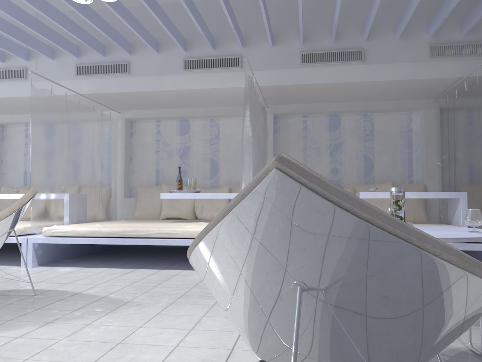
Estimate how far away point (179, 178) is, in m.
4.945
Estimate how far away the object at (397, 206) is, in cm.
186.6
